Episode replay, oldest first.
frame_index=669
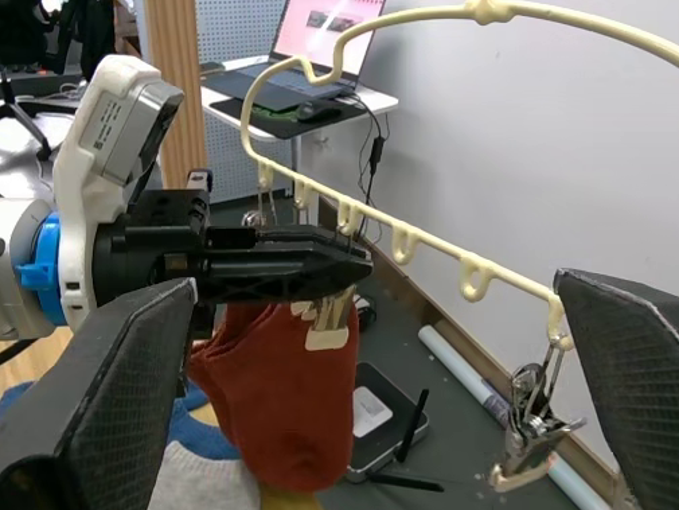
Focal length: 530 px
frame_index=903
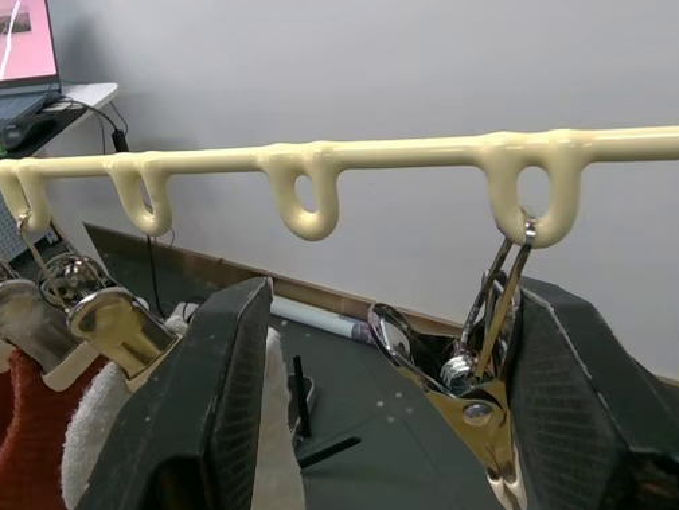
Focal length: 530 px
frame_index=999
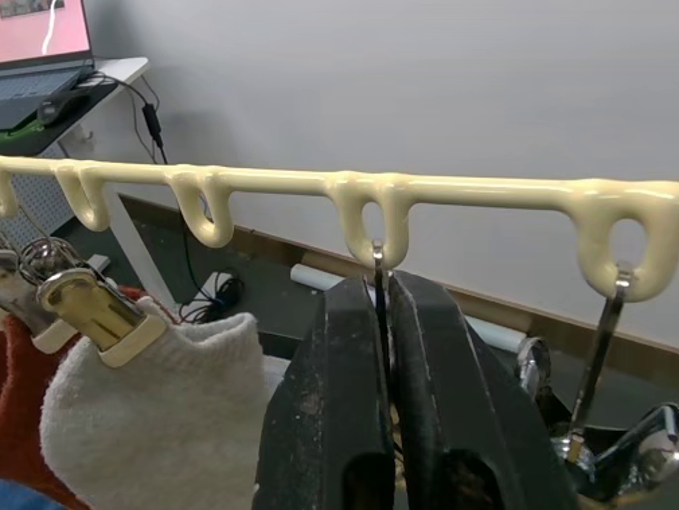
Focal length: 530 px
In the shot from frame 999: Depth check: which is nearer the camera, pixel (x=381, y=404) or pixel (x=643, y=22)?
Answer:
pixel (x=381, y=404)
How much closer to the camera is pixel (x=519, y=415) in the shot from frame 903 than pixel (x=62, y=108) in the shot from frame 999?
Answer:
81.1 centimetres
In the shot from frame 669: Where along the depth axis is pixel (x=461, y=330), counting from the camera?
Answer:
135.8 centimetres
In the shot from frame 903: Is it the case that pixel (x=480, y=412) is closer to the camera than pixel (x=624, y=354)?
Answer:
no
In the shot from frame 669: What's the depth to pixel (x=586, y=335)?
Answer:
9.7 centimetres
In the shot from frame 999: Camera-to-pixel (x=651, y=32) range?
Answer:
68.7 centimetres
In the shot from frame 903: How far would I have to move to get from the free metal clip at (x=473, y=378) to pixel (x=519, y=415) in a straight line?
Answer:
1.0 centimetres
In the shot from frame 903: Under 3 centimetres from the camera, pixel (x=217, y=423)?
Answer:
no
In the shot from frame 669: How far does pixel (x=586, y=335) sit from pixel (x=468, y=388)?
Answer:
124.2 centimetres
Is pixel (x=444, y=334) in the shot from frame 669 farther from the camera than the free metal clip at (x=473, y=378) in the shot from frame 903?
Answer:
yes
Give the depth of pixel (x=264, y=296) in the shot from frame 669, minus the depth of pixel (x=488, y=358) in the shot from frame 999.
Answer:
14.8 centimetres
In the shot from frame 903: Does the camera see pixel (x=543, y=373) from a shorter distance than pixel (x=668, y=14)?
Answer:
yes
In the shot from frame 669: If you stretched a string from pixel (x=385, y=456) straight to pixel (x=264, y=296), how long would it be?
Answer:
93.4 centimetres
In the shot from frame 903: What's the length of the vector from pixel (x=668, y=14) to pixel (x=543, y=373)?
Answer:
77.0 centimetres
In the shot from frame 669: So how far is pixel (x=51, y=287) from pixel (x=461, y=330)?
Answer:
123.8 centimetres
